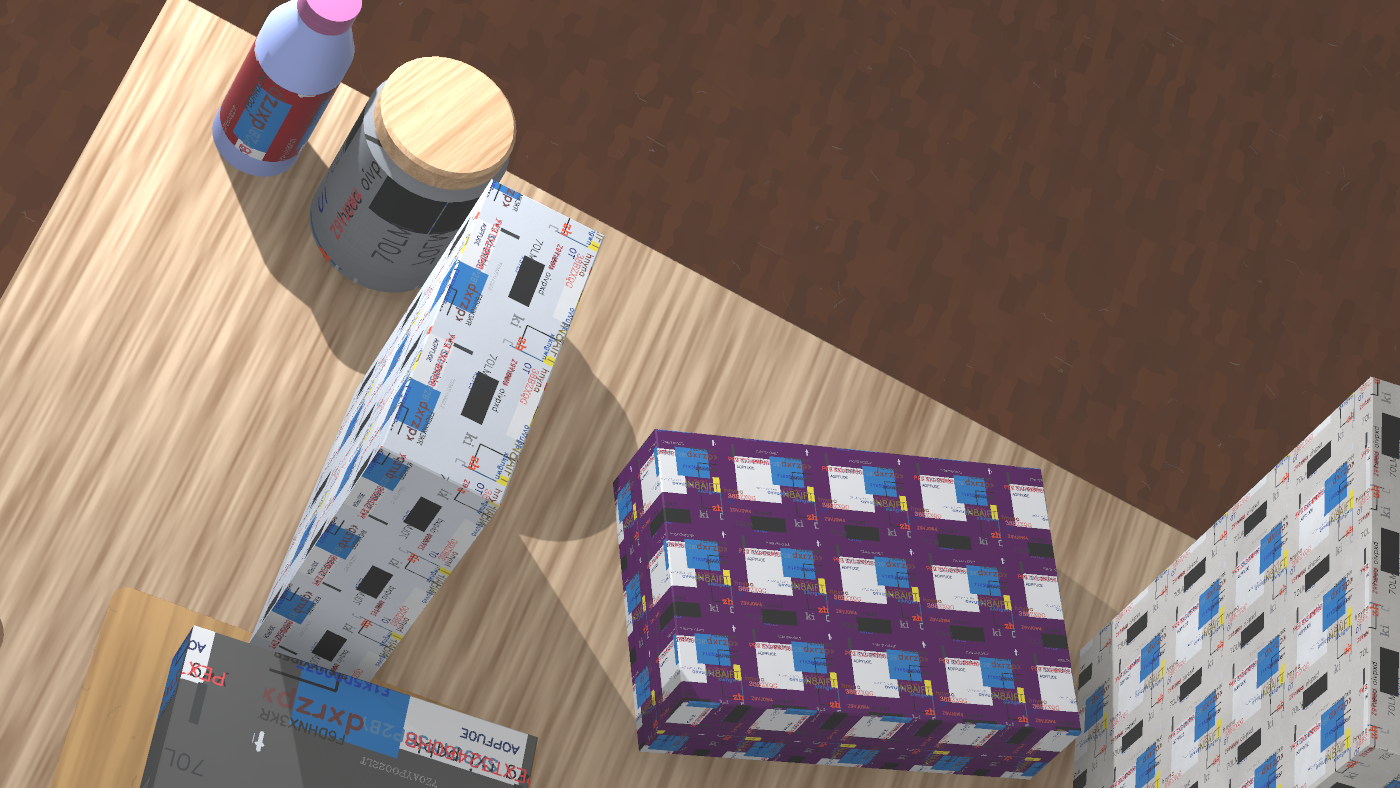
In this image, the depth of the bottle located at (285,84) is roughly 2.04 metres.
From where the picture was taken, the jar located at (411,173) is about 2.01 metres away.
The camera sees the box located at (430,436) at a depth of 1.81 metres.
